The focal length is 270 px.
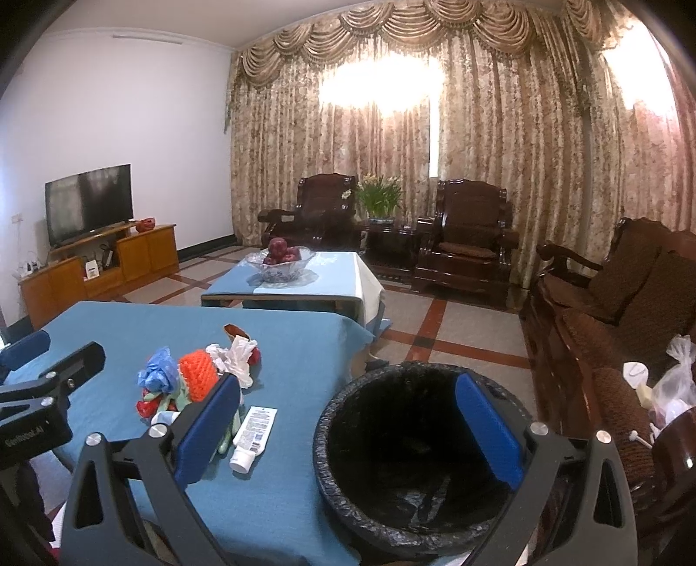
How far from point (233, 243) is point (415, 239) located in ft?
10.121

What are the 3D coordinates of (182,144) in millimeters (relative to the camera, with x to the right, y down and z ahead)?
(-2298, -2107, 2734)

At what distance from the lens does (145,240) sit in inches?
92.09

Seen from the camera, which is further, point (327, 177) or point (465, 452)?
point (327, 177)

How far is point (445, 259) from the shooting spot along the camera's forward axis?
198.5cm

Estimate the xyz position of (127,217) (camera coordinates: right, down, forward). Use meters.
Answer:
(-2.502, -0.906, 2.160)

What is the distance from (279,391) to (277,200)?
11.427ft

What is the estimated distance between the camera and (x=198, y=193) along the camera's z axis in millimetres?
3252

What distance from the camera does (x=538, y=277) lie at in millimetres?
1493

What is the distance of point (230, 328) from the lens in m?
0.515

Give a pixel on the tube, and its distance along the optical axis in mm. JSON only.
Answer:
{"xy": [255, 430], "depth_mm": 356}

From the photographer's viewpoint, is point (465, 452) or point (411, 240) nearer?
point (465, 452)

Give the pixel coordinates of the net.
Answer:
[198,376]

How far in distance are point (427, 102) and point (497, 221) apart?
57.88 inches

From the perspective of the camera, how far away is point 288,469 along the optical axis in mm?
301

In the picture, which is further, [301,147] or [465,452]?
[301,147]

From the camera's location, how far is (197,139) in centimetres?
293.6

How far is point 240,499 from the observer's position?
0.811 feet

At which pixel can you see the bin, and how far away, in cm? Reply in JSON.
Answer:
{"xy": [413, 456], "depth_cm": 48.1}

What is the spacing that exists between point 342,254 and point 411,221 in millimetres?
1597
